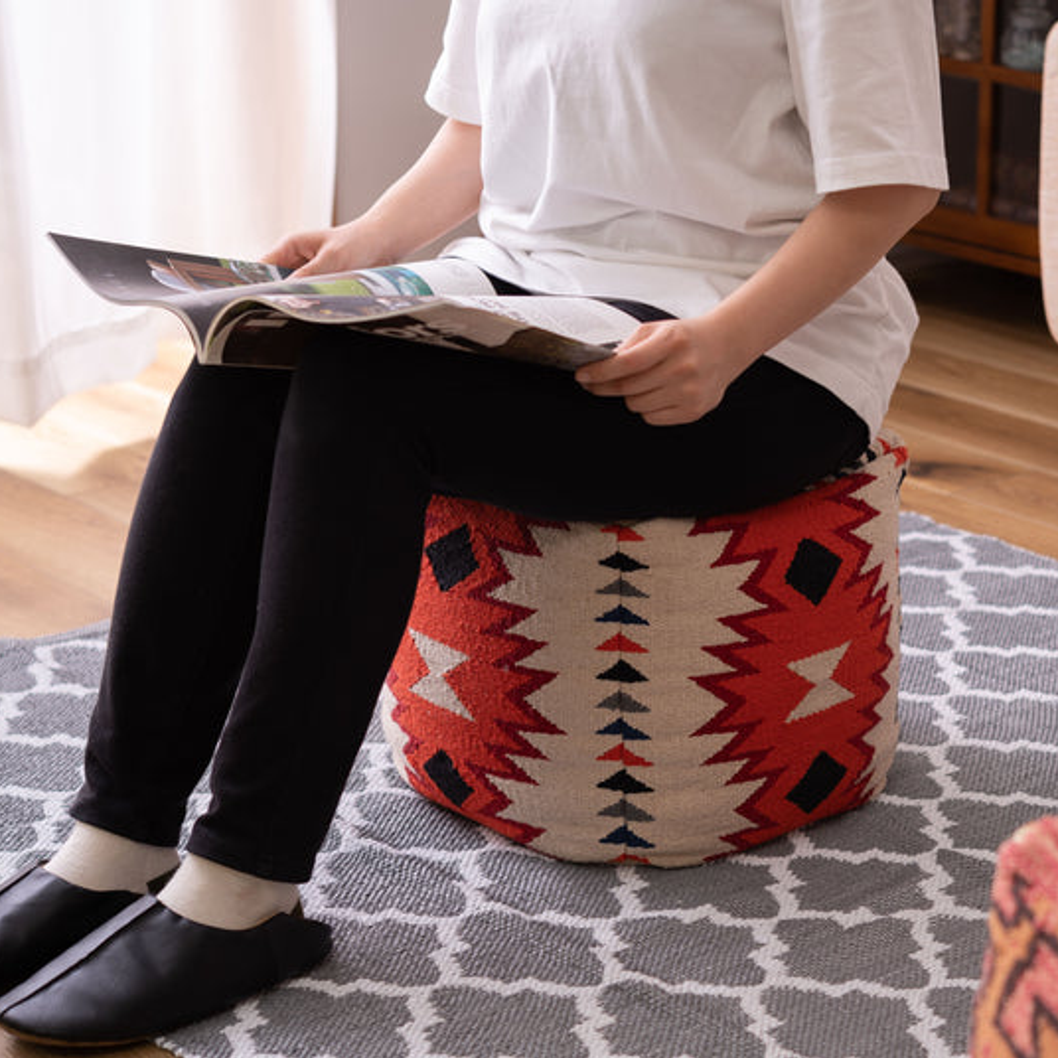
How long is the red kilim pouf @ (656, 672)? 0.40 meters
